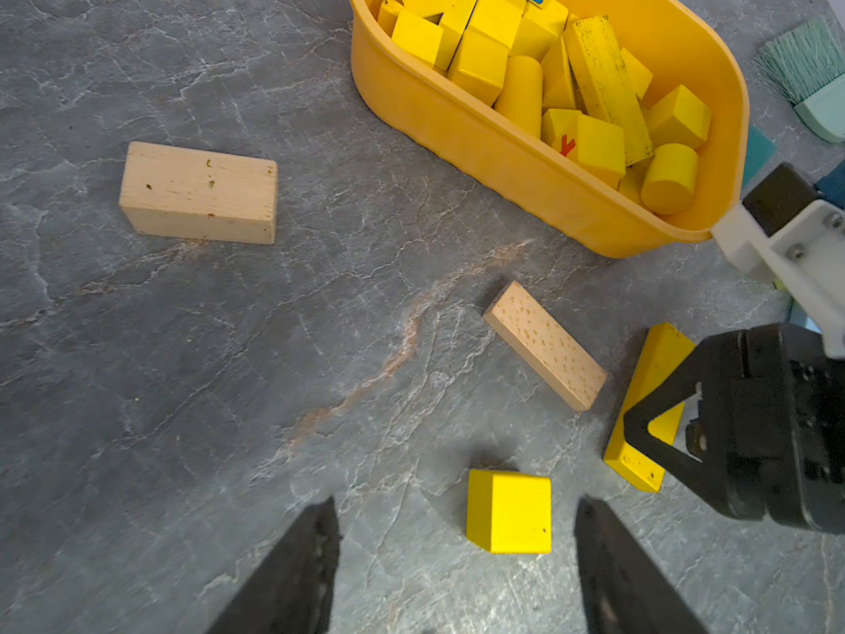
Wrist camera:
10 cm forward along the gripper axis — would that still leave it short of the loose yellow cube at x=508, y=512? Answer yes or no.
no

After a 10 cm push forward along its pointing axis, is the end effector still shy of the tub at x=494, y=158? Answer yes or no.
yes

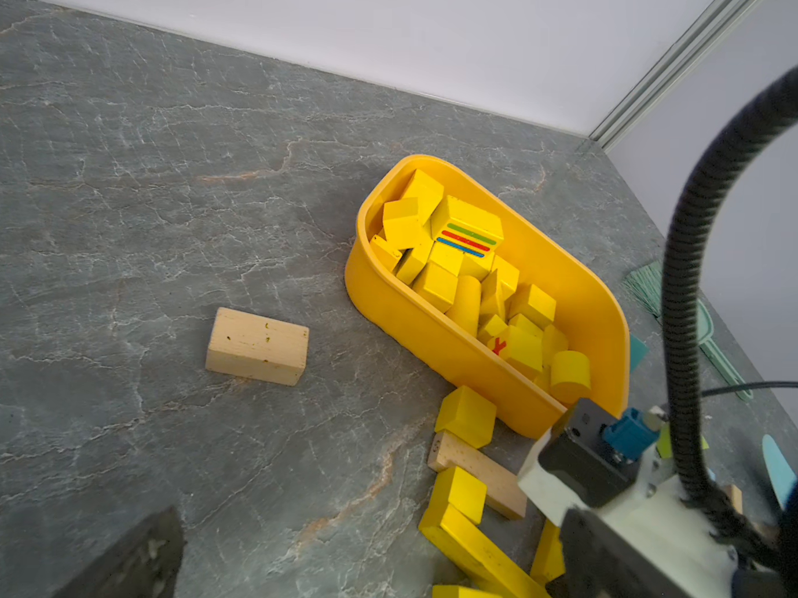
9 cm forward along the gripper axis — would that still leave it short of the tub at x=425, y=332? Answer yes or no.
yes

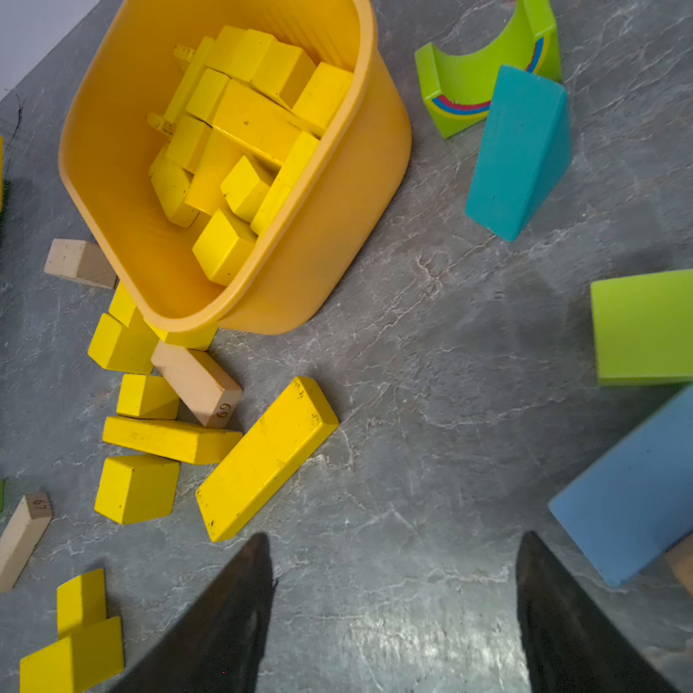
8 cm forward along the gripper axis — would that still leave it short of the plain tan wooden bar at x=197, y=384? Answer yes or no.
yes

